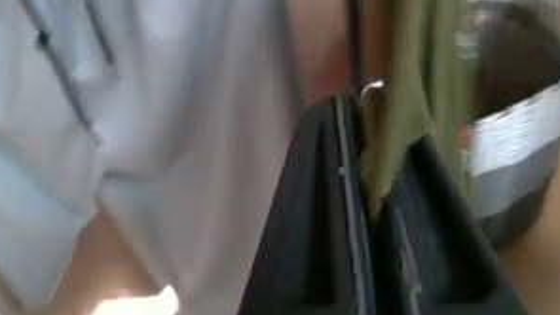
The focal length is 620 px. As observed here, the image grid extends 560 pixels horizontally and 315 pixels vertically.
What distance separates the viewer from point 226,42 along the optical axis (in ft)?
1.19

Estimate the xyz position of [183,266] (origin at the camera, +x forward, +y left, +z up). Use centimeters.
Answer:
(64.0, 9.8, -11.2)

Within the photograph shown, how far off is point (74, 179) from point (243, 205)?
166 millimetres

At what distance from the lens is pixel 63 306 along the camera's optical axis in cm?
88.6

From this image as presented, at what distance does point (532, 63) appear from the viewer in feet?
3.88

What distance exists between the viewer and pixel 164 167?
491 millimetres

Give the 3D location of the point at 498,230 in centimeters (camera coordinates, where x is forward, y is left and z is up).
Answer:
(101.4, -36.6, -12.2)

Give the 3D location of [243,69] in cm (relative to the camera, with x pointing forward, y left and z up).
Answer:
(38.0, 2.2, 5.5)

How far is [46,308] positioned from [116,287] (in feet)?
0.58

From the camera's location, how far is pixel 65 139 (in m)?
0.53

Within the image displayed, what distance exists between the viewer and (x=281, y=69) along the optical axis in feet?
1.24

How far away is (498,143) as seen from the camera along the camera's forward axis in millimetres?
814

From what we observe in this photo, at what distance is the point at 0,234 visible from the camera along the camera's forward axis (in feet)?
2.10

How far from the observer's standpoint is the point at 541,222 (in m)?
1.17

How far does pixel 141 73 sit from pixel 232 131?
76mm

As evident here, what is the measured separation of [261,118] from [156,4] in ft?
0.35
